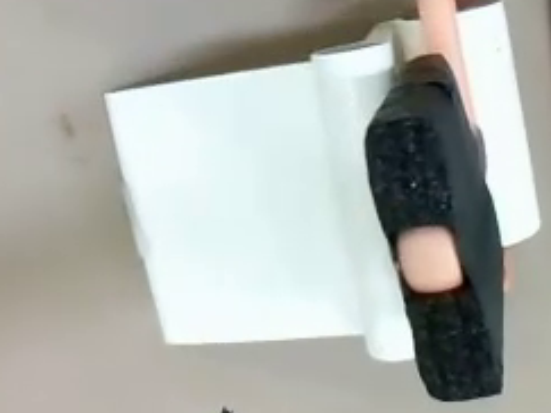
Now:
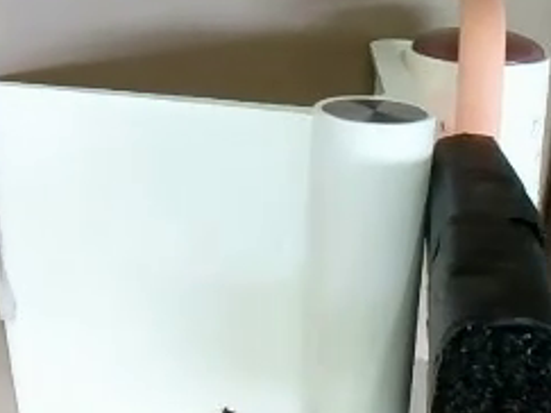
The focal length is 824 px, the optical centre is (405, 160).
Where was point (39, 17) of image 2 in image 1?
[134, 45]
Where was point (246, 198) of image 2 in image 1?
[285, 128]
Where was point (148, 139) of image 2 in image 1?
[217, 104]
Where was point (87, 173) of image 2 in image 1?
[182, 137]
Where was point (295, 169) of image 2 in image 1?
[311, 100]
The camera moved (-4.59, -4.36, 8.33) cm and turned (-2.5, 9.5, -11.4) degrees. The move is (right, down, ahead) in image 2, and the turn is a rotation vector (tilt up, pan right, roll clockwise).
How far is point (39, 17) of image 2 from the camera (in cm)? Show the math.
In image 1: (134, 45)
Lens distortion: too large to triangulate
Depth ≈ 19.2 cm
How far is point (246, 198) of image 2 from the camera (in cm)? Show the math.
In image 1: (285, 128)
Lens distortion: small
Without the rotation = (285, 128) rotated by (2.5, -9.5, 11.4) degrees = (154, 52)
Parallax in y = 52 − 198 = -146 px
Pixels from centre = 52 − 160 = -108 px
Depth = (focal length × move down − pixels from centre × move ahead) ÷ parallax = (824 × (-4.36) − (-108) × 8.33) ÷ (-146) = (-3592.64 − (-899.64)) ÷ (-146) = -2693 ÷ (-146) = 18.4 cm
